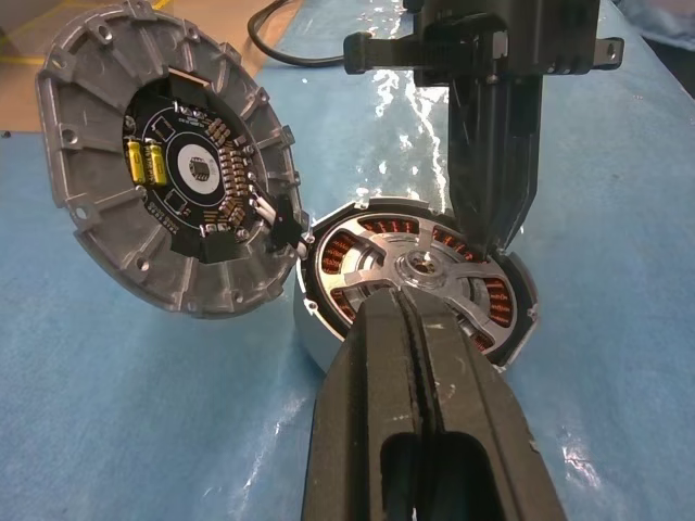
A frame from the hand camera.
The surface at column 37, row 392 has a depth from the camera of 169 mm.
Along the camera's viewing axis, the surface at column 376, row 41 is 141 mm out.
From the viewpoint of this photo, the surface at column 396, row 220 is 181 mm away.
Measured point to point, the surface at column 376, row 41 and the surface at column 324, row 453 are 131 mm apart.
